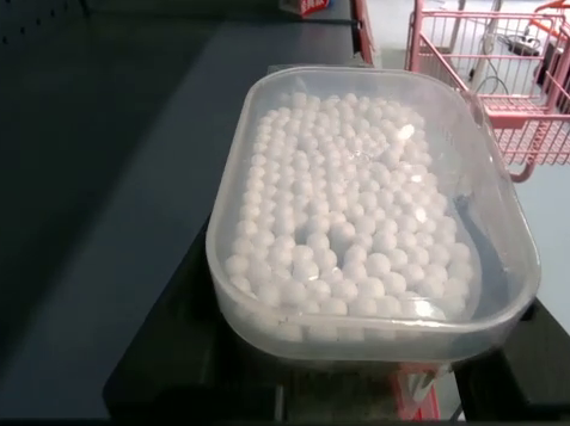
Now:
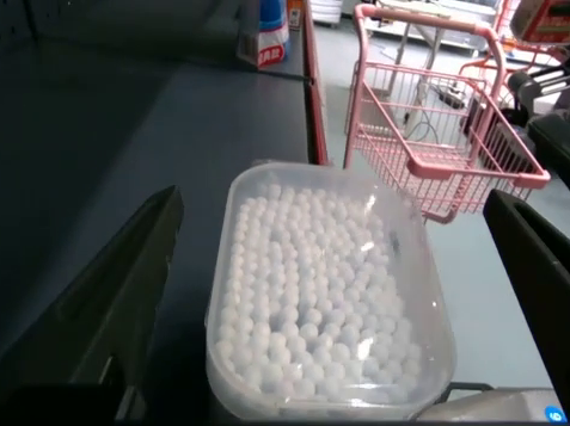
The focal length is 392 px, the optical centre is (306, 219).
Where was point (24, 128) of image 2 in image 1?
[76, 91]
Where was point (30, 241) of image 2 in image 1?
[81, 190]
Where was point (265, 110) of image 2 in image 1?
[311, 56]
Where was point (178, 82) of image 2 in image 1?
[221, 38]
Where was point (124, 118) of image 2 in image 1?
[168, 75]
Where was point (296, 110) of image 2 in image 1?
[344, 53]
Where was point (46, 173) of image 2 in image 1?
[95, 129]
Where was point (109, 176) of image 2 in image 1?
[153, 127]
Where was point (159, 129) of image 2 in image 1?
[202, 82]
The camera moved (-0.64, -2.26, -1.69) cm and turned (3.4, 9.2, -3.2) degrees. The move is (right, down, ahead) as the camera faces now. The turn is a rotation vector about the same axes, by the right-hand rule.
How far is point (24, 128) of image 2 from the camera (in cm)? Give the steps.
Same point in image 1: (76, 91)
Lens distortion: small
Without the rotation = (76, 91) rotated by (-3.4, -9.2, 3.2) degrees = (-4, 88)
Shift in y = 88 - 128 = -40 px
Pixels from centre = 88 - 219 = -131 px
Depth = (focal length * move down - pixels from centre * move ahead) / shift = (392 * (-2.26) - (-131) * (-1.69)) / (-40) = (-885.92 - 221.39) / (-40) = -1107.31 / (-40) = 27.7 cm
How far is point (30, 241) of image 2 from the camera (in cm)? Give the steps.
Same point in image 1: (81, 190)
Lens distortion: small
Without the rotation = (81, 190) rotated by (-3.4, -9.2, 3.2) degrees = (-9, 196)
Shift in y = 196 - 241 = -45 px
Pixels from centre = 196 - 219 = -23 px
Depth = (focal length * move down - pixels from centre * move ahead) / shift = (392 * (-2.26) - (-23) * (-1.69)) / (-45) = (-885.92 - 38.87) / (-45) = -924.79 / (-45) = 20.6 cm
